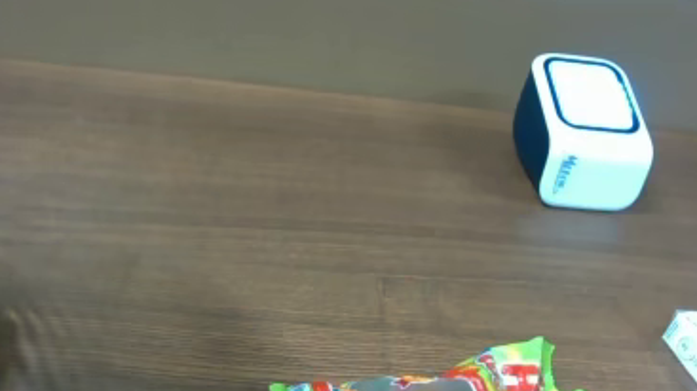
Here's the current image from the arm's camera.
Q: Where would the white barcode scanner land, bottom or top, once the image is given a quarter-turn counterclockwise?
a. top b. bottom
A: a
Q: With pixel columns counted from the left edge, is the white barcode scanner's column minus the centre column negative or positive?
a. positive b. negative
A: a
